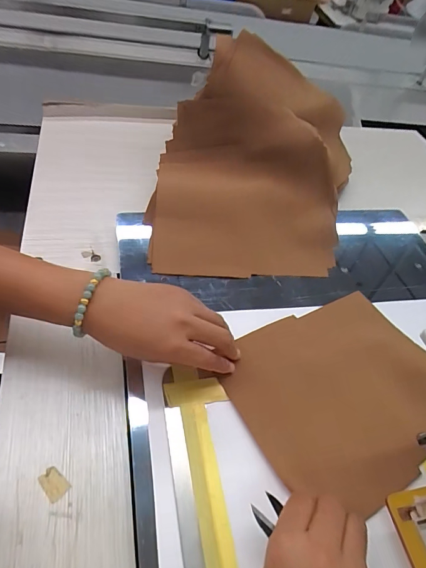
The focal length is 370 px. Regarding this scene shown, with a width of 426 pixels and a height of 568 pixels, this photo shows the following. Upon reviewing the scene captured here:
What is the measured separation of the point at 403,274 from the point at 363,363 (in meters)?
0.149

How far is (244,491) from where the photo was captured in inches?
12.08

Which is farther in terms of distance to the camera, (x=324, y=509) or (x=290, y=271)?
(x=290, y=271)

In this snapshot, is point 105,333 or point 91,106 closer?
point 105,333

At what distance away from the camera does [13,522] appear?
0.288m

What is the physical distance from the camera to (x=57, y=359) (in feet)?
1.263

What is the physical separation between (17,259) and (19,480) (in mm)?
186

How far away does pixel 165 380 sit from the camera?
1.178 ft

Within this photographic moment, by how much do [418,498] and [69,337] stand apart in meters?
0.352

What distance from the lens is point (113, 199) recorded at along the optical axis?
0.552 m

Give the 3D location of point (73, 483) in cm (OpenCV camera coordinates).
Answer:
(-11.6, 16.5, 31.0)

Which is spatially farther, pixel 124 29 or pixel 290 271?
pixel 124 29

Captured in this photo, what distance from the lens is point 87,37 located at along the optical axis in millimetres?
957

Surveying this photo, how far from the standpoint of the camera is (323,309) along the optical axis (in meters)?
0.451

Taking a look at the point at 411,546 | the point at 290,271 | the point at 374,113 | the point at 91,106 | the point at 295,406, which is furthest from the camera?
the point at 374,113

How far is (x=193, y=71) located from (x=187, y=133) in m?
0.590

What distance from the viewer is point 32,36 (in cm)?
92.3

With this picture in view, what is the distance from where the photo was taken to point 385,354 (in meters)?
0.424

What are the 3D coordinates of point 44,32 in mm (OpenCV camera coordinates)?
(-422, -627, 936)

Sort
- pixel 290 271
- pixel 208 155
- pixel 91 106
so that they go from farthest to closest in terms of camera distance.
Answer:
pixel 91 106 > pixel 208 155 > pixel 290 271

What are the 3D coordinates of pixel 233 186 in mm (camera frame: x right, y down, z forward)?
(29, -134, 514)

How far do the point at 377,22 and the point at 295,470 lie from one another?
2094 mm
